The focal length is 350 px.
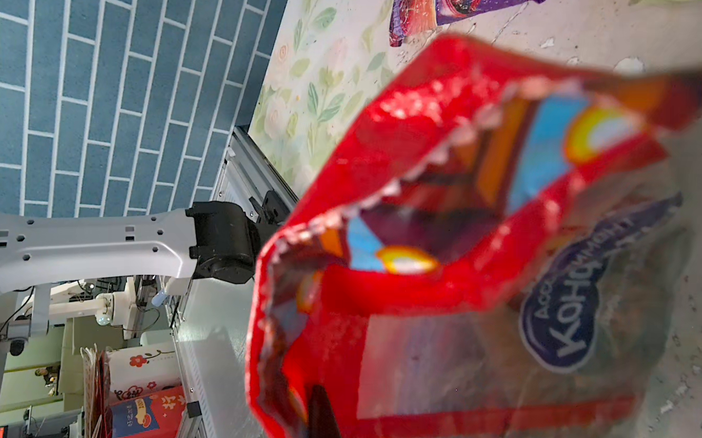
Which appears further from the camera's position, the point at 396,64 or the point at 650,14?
the point at 396,64

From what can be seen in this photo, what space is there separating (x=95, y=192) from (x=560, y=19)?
0.706m

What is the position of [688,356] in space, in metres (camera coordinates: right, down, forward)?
(0.177, 0.067, 0.223)

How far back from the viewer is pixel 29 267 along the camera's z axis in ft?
0.915

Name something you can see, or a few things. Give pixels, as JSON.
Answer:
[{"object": "red cookie bag", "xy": [471, 253]}]

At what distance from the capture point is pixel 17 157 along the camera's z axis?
0.489 meters

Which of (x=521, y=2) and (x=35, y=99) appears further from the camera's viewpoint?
(x=35, y=99)

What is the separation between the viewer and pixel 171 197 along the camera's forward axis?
27.13 inches

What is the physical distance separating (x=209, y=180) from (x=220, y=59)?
0.782 ft

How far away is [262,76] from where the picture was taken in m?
0.656

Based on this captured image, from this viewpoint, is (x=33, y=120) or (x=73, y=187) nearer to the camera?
(x=33, y=120)

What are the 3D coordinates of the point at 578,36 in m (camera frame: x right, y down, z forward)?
(0.152, -0.117, 0.261)

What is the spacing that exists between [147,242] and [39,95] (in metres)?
0.354

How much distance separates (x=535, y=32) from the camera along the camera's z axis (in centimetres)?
28.1

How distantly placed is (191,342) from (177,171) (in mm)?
381

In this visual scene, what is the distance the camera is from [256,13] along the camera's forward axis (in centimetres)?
58.3

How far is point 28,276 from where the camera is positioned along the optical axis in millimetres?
284

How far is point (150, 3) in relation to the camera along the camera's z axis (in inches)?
19.08
